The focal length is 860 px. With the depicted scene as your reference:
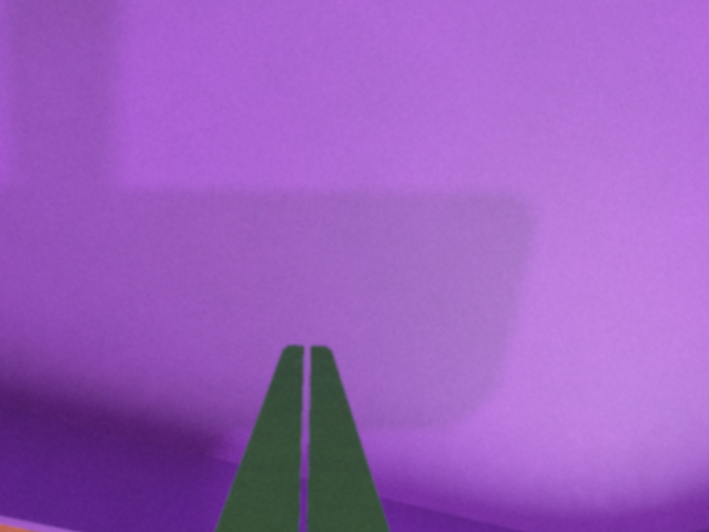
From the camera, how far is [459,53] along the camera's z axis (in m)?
0.13

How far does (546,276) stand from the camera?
163 millimetres

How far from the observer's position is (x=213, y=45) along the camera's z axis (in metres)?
0.13

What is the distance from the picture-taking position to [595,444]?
195 millimetres

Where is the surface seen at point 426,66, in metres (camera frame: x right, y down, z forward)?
(0.011, -0.030, 0.134)

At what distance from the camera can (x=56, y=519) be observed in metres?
0.17

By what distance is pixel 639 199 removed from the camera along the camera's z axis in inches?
5.99

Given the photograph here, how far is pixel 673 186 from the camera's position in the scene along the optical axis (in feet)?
0.49

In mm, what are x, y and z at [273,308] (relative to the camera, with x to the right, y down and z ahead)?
(-15, 8, 164)

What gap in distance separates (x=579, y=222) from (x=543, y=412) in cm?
5.1

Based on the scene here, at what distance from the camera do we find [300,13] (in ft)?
0.42

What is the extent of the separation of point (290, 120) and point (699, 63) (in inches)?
2.48
